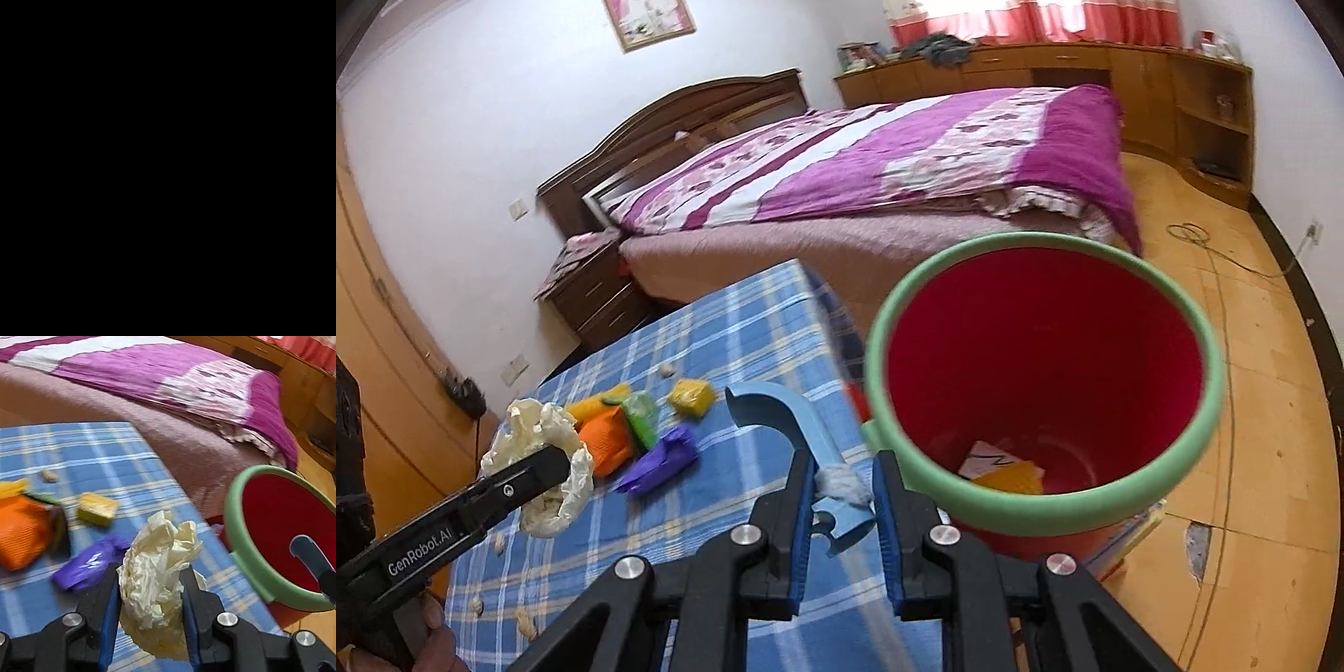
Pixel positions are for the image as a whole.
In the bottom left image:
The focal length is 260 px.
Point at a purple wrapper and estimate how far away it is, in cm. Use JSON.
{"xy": [85, 563], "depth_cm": 21.2}
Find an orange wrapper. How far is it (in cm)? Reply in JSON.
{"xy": [9, 533], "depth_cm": 19.4}
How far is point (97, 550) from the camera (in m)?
0.224
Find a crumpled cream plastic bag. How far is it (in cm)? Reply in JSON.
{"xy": [157, 563], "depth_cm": 10.7}
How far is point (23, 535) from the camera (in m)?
0.202
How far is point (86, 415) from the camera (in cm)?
78.3
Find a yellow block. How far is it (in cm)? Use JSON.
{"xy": [98, 508], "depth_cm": 26.8}
